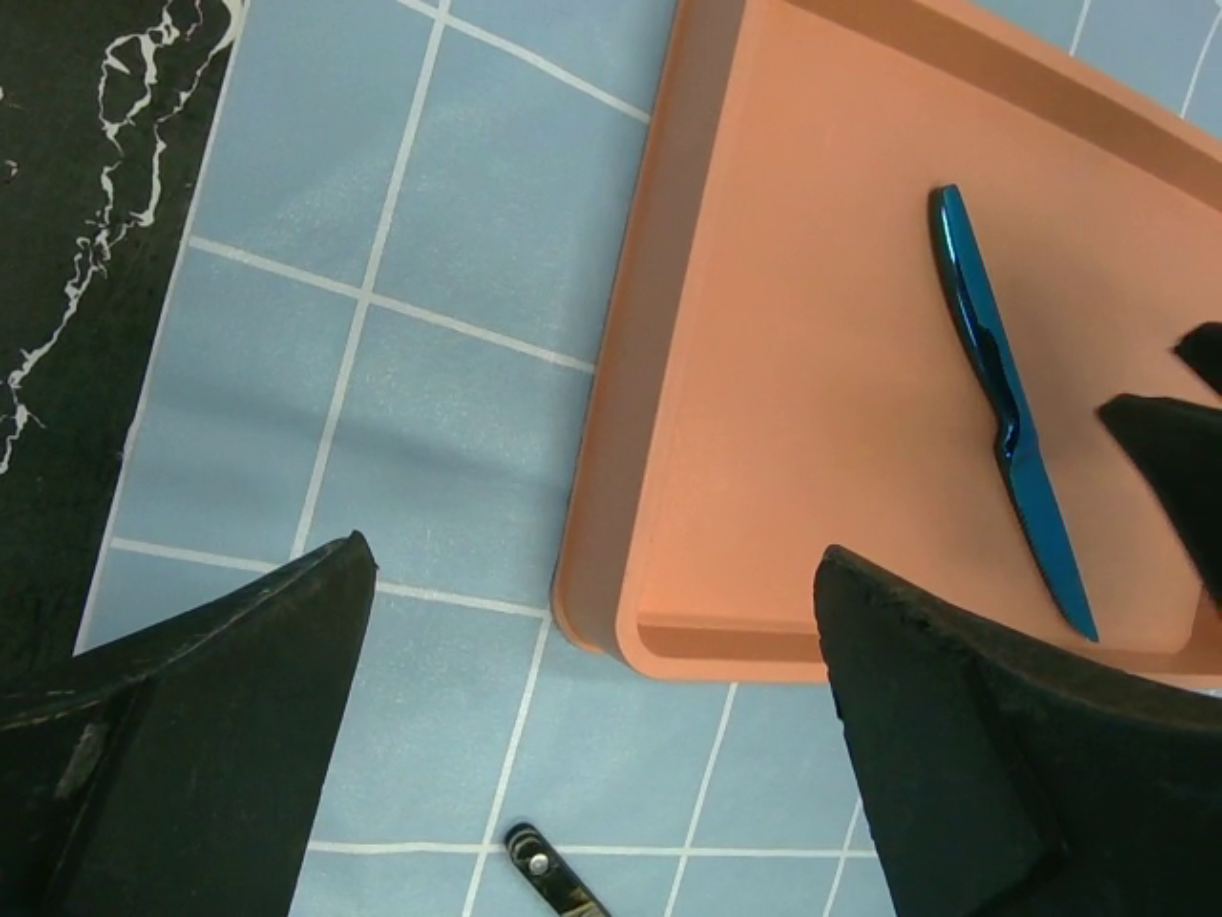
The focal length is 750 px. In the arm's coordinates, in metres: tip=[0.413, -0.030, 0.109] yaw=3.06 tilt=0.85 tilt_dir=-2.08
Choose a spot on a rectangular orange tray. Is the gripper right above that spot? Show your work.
Rectangular orange tray: at (787, 409)
Going straight down, the gripper lands at: (468, 492)
Gap right in the image ≈ 0.106 m
Gap up in the image ≈ 0.025 m
Image right, in the arm's axes = (cos(yaw), sin(yaw)) = (cos(3.06), sin(3.06)) = (-0.997, 0.082)
Image up, in the arm's axes = (-sin(yaw), cos(yaw)) = (-0.082, -0.997)
Move = gap right · image right + gap up · image up = 0.106 · (-0.997, 0.082) + 0.025 · (-0.082, -0.997) = (-0.108, -0.016) m
Target = tip + move = (0.413, -0.030) + (-0.108, -0.016) = (0.305, -0.046) m
Distance to move = √((-0.108)² + (-0.016)²) = 0.109 m
Lined up (within 0.02 m)? 0.109 ≥ 0.02, so no
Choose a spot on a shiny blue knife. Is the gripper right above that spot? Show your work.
Shiny blue knife: at (961, 266)
Going straight down, the gripper lands at: (468, 492)
Gap right in the image ≈ 0.176 m
Gap up in the image ≈ 0.077 m
Image right, in the arm's axes = (cos(yaw), sin(yaw)) = (cos(3.06), sin(3.06)) = (-0.997, 0.082)
Image up, in the arm's axes = (-sin(yaw), cos(yaw)) = (-0.082, -0.997)
Move = gap right · image right + gap up · image up = 0.176 · (-0.997, 0.082) + 0.077 · (-0.082, -0.997) = (-0.182, -0.062) m
Target = tip + move = (0.413, -0.030) + (-0.182, -0.062) = (0.231, -0.092) m
Distance to move = √((-0.182)² + (-0.062)²) = 0.192 m
Lined up (within 0.02 m)? 0.192 ≥ 0.02, so no
